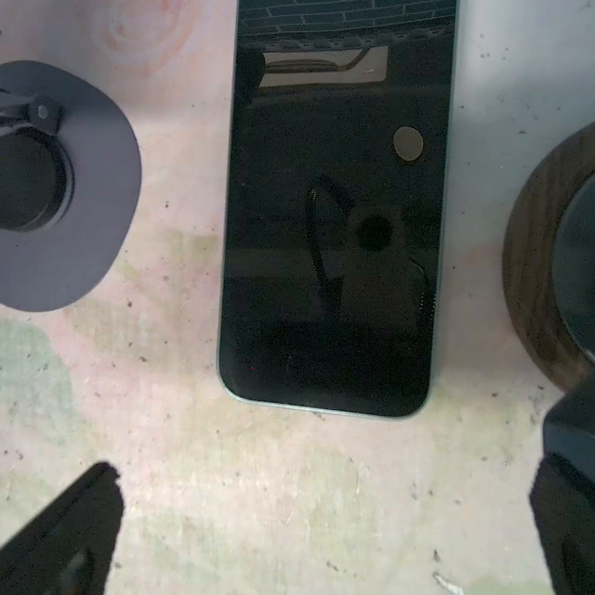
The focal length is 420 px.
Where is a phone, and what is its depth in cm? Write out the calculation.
Pixel: (345, 39)
Endpoints: (229, 159), (444, 172)
Apparent size = sqrt((444 - 229)**2 + (172 - 159)**2) = 215 px
True size ~ 7.0 cm
Distance from the camera = focal length * true size / apparent size = 420 * 7.0 / 215 = 13.7 cm
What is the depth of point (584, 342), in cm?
12.8
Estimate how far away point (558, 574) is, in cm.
8.3
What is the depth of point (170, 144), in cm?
15.2
